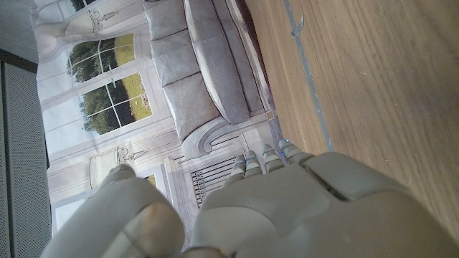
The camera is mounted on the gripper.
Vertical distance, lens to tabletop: 133mm
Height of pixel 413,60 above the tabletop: 0mm
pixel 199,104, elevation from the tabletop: 242mm
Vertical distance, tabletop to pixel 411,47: 0mm
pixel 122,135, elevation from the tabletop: 539mm
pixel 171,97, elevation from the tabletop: 335mm
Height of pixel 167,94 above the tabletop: 344mm
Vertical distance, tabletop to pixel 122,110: 517mm
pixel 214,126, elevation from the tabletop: 207mm
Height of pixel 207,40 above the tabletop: 169mm
